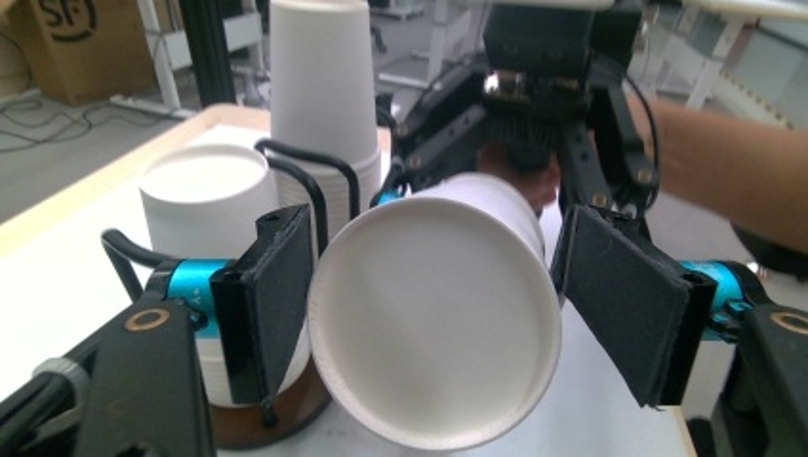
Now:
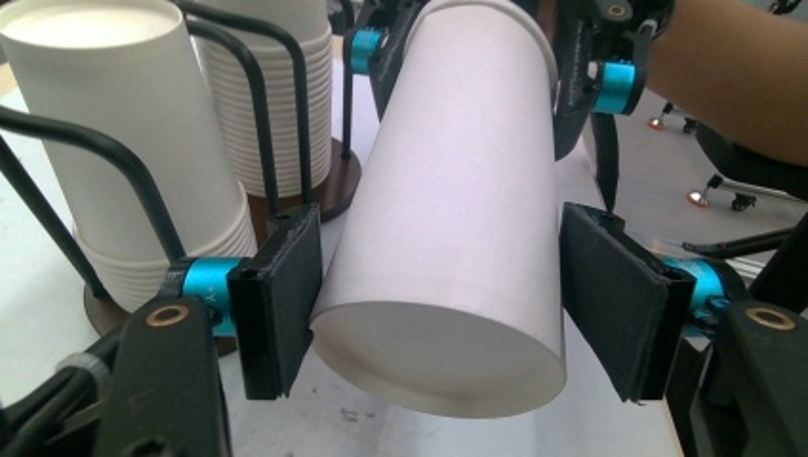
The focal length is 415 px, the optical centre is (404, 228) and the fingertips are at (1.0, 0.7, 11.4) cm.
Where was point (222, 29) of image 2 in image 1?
[294, 164]
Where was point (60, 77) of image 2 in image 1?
[177, 222]
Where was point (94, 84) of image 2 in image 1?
[200, 227]
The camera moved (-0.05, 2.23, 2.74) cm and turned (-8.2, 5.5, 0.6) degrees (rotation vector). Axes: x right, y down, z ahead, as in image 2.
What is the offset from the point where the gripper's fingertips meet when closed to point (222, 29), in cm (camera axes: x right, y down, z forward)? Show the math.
Match in image 1: (294, 164)
Lens distortion: small
Corrected for the turn = (294, 164) rotated by (8.2, -5.5, -0.6) degrees = (244, 100)
Disparity in y = 100 - 29 = 71 px
Pixels from centre = 100 - 228 = -128 px
Depth = (focal length * move down - pixels from centre * move ahead) / disparity = (415 * 2.23 - (-128) * 2.74) / 71 = (925.45 - (-350.72)) / 71 = 1276.17 / 71 = 18.0 cm
Right of the camera = (x - centre x) * depth / focal length = (222 - 404) * 18.0 / 415 = -7.9 cm
Down from the camera = (y - centre y) * depth / focal length = (29 - 228) * 18.0 / 415 = -8.6 cm
Offset = (right, down, depth) - fingertips = (-7.9, -8.6, 18.0) - (1.0, 0.7, 11.4) = (-8.9, -9.3, 6.6) cm
Would the fingertips close on that exact spot? no
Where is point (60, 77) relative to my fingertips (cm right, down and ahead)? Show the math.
Match in image 1: (177, 222)
Lens distortion: small
Corrected for the turn = (177, 222) rotated by (8.2, -5.5, -0.6) degrees = (118, 163)
Disparity in y = 163 - 77 = 86 px
Pixels from centre = 163 - 228 = -65 px
Depth = (focal length * move down - pixels from centre * move ahead) / disparity = (415 * 2.23 - (-65) * 2.74) / 86 = (925.45 - (-178.1)) / 86 = 1103.55 / 86 = 12.8 cm
Right of the camera = (x - centre x) * depth / focal length = (60 - 404) * 12.8 / 415 = -10.6 cm
Down from the camera = (y - centre y) * depth / focal length = (77 - 228) * 12.8 / 415 = -4.7 cm
Offset = (right, down, depth) - fingertips = (-10.6, -4.7, 12.8) - (1.0, 0.7, 11.4) = (-11.6, -5.4, 1.4) cm
Would the fingertips close on that exact spot? no
